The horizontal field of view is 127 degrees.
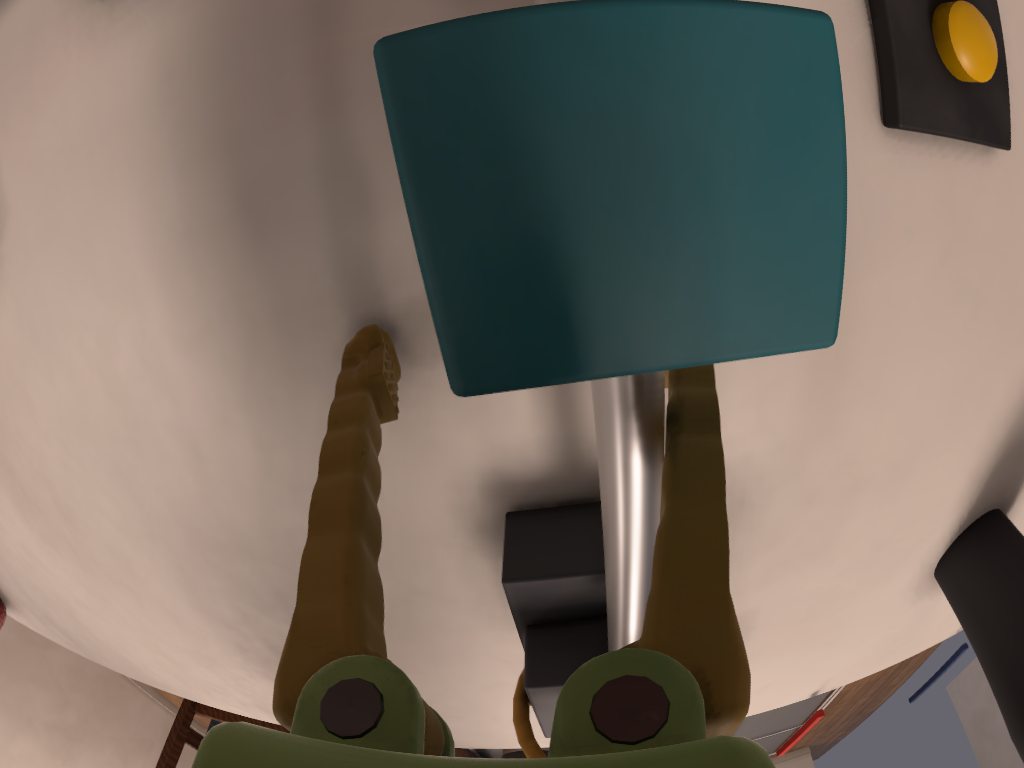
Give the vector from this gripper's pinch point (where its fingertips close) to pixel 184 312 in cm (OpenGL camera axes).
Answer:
(-15.6, 1.3, -0.4)

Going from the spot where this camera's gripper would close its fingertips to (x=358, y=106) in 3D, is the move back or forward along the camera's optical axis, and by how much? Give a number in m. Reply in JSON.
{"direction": "back", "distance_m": 0.035}

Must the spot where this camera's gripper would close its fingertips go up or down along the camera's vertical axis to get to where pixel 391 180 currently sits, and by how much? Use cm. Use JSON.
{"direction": "up", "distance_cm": 5.3}

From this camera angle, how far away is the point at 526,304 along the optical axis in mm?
58

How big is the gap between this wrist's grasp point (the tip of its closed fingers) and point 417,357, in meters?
0.045

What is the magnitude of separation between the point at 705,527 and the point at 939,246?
0.681 ft

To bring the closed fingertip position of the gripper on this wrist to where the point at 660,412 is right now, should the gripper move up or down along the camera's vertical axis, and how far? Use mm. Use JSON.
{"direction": "down", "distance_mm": 26}

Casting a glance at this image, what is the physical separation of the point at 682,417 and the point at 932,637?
632 millimetres

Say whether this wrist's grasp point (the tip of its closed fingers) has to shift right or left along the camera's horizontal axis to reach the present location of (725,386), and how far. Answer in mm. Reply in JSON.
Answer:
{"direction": "right", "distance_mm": 89}

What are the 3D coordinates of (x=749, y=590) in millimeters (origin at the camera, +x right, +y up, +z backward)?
(158, -137, -259)

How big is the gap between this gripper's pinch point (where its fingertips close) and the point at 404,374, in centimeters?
5.3

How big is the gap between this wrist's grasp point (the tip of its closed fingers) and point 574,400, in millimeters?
40

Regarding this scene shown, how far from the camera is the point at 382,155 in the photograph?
146 millimetres

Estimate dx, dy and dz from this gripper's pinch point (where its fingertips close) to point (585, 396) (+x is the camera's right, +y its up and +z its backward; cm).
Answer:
(2.7, -2.5, -1.9)

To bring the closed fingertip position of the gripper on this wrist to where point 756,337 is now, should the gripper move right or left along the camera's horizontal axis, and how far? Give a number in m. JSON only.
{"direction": "right", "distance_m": 0.031}

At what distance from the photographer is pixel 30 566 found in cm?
35.1

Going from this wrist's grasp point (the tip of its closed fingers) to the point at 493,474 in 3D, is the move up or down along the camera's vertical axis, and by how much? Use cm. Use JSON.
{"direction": "down", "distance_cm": 6.2}

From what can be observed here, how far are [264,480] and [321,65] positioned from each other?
20.2 cm

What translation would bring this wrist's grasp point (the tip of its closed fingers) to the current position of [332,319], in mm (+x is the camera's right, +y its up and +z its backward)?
(-76, 6, -5)

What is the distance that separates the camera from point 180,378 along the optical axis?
0.635 ft
